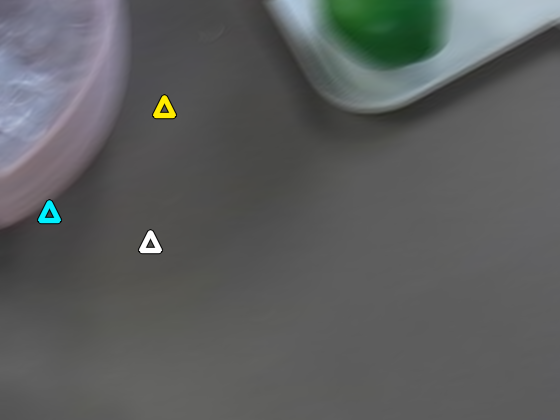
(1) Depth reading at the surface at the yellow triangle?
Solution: 51.8 centimetres
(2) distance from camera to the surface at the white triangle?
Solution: 48.8 centimetres
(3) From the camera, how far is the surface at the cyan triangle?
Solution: 50.6 centimetres
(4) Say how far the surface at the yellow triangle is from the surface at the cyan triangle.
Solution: 8.4 centimetres
